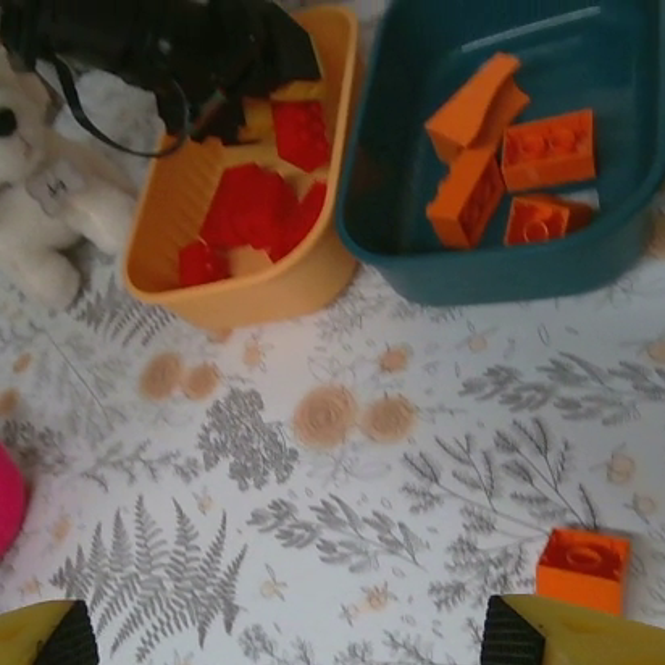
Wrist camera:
Operator: Gust hitting the orange brick @ column 462, row 209 on its centre-facing side: would it move right or left in the photo?
Robot: Right.
Operator: With the camera turning leftward, would whatever is at the centre of the current view leave the shot earlier or later than the orange brick @ column 462, row 209?
Robot: Later.
